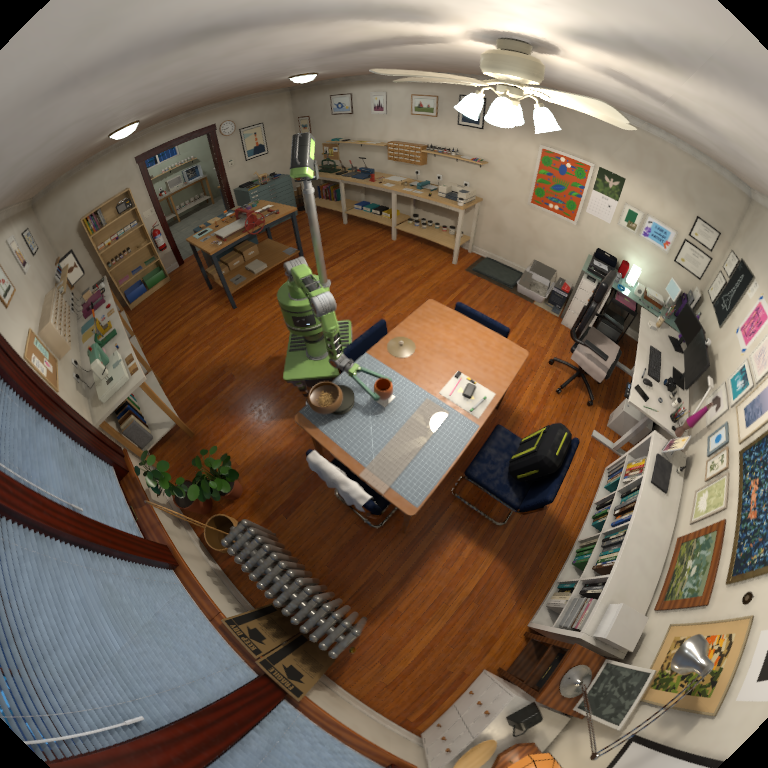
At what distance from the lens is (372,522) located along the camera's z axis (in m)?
2.053

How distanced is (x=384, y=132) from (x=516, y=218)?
2374 millimetres

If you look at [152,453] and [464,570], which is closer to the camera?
[464,570]

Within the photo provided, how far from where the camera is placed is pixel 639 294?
245.1cm

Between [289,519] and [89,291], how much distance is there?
386.4 centimetres

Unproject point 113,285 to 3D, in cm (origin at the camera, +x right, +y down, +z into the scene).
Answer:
(-446.5, -162.6, 347.6)

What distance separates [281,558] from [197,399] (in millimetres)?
1948

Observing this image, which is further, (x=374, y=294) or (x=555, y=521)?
(x=374, y=294)

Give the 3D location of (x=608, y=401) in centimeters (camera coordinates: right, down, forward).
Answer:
(232.9, 18.2, 258.6)

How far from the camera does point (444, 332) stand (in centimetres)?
209.3

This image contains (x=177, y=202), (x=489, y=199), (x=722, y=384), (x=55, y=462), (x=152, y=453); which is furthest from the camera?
(x=177, y=202)

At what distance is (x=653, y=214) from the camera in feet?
6.664

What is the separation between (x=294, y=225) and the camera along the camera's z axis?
3481 millimetres

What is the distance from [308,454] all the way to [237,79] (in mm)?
2956

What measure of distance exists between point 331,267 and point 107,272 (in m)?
3.802

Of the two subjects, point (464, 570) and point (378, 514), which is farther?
point (464, 570)

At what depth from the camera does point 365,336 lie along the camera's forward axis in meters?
2.011

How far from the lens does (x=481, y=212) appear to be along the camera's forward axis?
3.613 meters

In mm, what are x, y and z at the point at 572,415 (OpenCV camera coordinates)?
(1783, 298, 2513)

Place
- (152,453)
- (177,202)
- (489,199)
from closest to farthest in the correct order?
(152,453) < (489,199) < (177,202)

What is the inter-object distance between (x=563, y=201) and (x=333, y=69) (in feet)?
9.766

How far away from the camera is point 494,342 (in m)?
2.035

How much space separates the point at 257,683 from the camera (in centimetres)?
84.4
